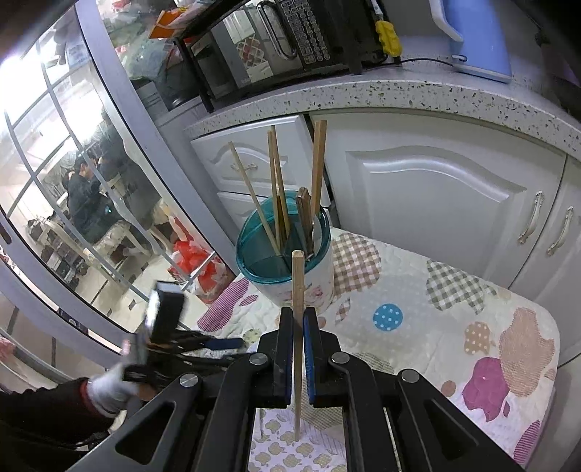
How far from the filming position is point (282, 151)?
424mm

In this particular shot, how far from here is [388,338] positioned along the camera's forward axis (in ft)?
0.854

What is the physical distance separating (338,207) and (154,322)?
0.430 m

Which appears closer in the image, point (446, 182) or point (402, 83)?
point (402, 83)

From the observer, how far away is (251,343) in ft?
1.043

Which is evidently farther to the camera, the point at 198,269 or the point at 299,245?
the point at 198,269

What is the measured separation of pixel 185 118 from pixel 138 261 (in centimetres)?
152.0

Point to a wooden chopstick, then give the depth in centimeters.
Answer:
[298, 291], 10.8 centimeters

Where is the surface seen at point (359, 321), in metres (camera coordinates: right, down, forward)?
(0.091, 0.088, 0.290)

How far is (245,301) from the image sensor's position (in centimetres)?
37.5

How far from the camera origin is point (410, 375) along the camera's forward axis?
0.208 feet

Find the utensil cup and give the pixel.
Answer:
[291,269]

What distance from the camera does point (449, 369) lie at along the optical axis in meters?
0.202

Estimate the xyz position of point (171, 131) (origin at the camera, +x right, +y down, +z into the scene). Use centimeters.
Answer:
(-40.8, -42.1, 58.1)

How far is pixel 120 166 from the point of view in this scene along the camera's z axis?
0.857m

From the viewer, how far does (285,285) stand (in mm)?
235

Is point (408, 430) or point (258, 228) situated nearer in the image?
point (408, 430)

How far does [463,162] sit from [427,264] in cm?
17.0

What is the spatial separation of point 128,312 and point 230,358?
161.5 centimetres
